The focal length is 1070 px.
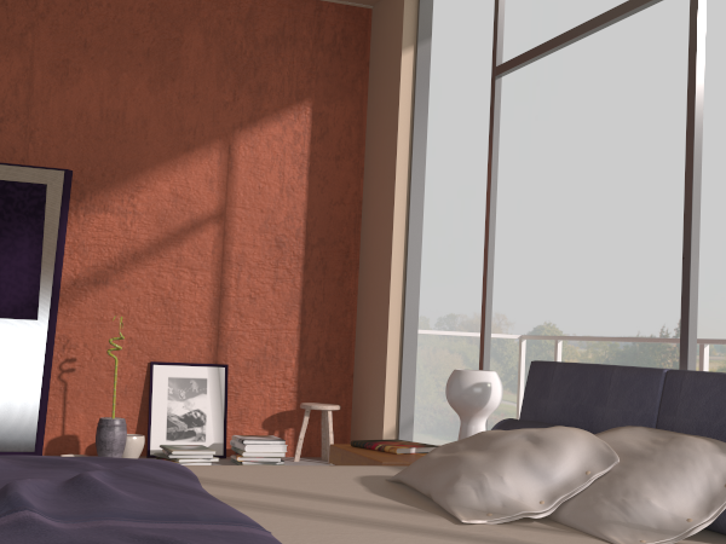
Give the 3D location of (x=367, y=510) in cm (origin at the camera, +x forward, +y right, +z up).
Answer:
(272, 1, -60)

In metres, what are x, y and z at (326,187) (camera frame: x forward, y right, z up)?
(6.76, -0.23, 0.53)

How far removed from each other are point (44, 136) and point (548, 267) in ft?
58.2

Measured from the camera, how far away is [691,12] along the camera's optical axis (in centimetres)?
382

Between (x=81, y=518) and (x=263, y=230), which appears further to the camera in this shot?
(x=263, y=230)

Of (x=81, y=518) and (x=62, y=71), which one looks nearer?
(x=81, y=518)

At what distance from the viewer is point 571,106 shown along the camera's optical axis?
2306 centimetres

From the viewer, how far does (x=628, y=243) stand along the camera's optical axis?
2241 cm

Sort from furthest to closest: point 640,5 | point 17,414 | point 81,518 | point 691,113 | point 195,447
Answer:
point 195,447 → point 17,414 → point 640,5 → point 691,113 → point 81,518

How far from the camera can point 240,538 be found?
218 cm

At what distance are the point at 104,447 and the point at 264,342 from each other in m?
1.20

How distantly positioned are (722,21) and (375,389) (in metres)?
18.4

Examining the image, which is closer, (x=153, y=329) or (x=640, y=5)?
(x=640, y=5)

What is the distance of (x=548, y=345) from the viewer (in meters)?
22.8

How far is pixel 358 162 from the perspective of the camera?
22.4ft

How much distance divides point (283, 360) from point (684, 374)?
12.6 feet

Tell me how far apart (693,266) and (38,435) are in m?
3.57

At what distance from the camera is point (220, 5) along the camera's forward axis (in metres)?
6.59

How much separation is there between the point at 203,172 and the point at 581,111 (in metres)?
17.7

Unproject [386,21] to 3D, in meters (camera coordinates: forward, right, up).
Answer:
(6.64, 0.15, 1.56)

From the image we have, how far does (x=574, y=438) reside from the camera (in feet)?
9.17

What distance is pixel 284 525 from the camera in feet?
8.05

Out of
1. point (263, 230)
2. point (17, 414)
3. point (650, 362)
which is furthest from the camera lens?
point (650, 362)
